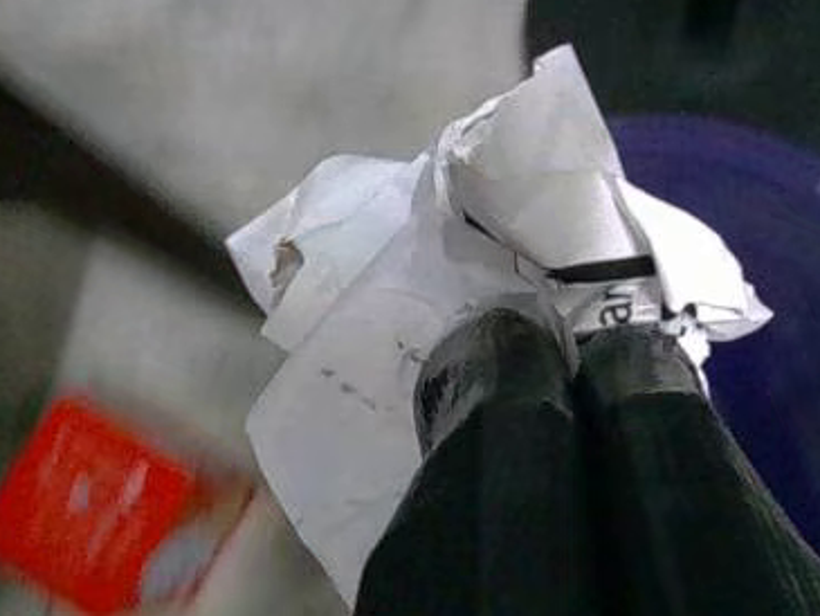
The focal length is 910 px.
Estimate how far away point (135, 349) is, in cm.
73.3
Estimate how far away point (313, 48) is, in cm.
77.5
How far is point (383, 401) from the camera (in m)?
0.110
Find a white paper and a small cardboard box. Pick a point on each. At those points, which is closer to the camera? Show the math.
White paper: at (371, 257), depth: about 11.5 cm
Small cardboard box: at (115, 524), depth: about 58.1 cm
Depths: 11.5 < 58.1
Closer: white paper
